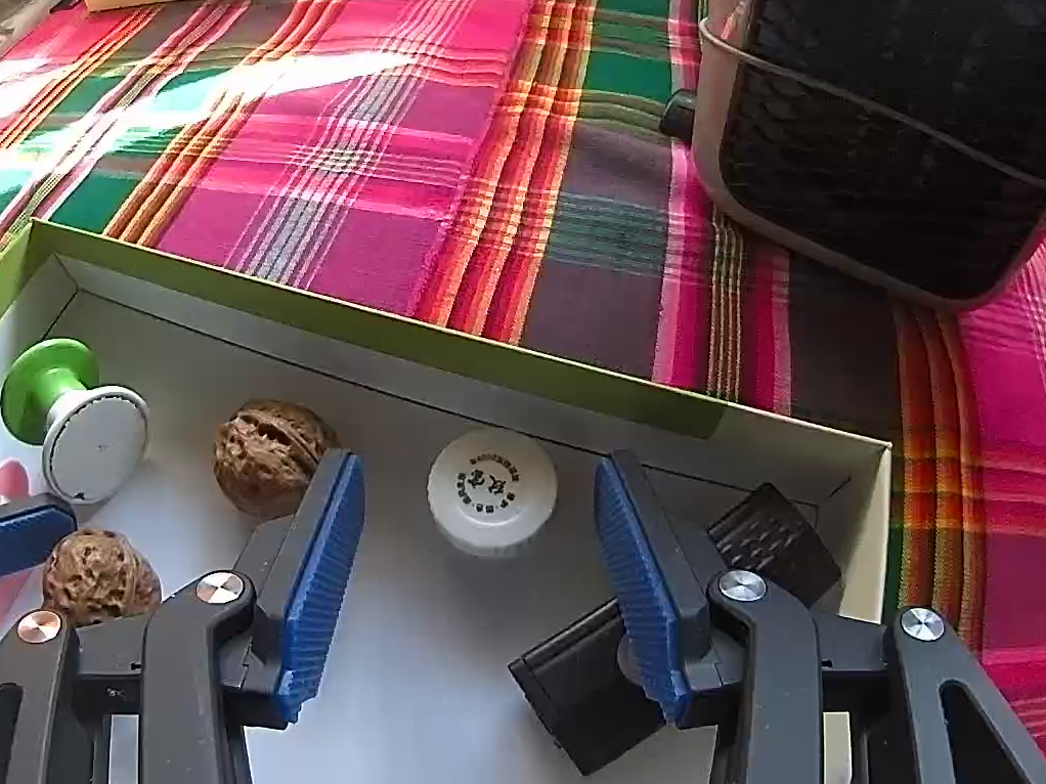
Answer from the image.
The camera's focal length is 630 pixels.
Viewing this photo on a small screen that starts at the top and scrolls down, which of the small heater near (x=918, y=25) or the walnut near (x=270, y=445) comes into view last?

the walnut

If the photo were rotated 180 degrees, which side of the small heater near (x=918, y=25) would the walnut near (x=270, y=445) be on, right or left?

right

Asked which side of the small heater near (x=918, y=25) the white cap near (x=491, y=487) is on, which answer would be a lie, left or right?

right

A card covers exactly one half of the image, left or right. Which half must it be if the walnut near (x=270, y=445) is hidden?

left

Which of the small heater near (x=918, y=25) or the white cap near (x=491, y=487) sits with a smaller gap to the image's lower border?

the white cap

